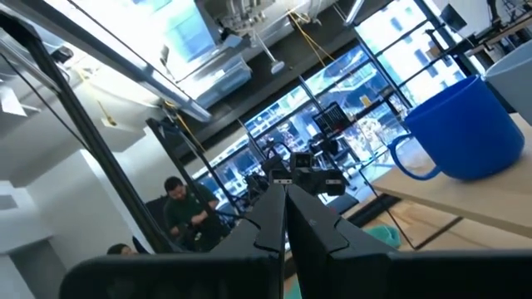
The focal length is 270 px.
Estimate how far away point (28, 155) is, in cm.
325.0
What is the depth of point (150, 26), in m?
2.648
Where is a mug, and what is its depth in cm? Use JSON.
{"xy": [509, 75], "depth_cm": 17.4}
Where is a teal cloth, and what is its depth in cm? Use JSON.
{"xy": [385, 232], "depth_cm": 57.5}
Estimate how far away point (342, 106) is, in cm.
446.4
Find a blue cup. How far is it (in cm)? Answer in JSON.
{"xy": [460, 124], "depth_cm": 26.6}
